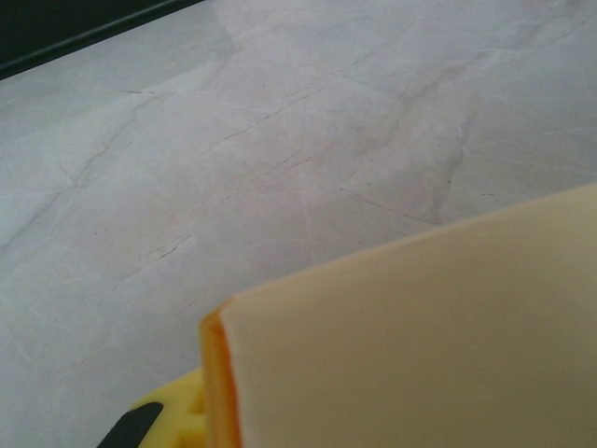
From the lens, the spot at pixel column 509, row 29 is about 19.5 cm away.
The camera sees the spot at pixel column 393, row 32 at a depth of 20.8 cm.
The distance between the lens and the spot at pixel column 225, row 178 is 17.4 cm.
Measured from the camera, the farther of the spot at pixel column 509, row 286 and the spot at pixel column 28, row 330 is the spot at pixel column 28, row 330.
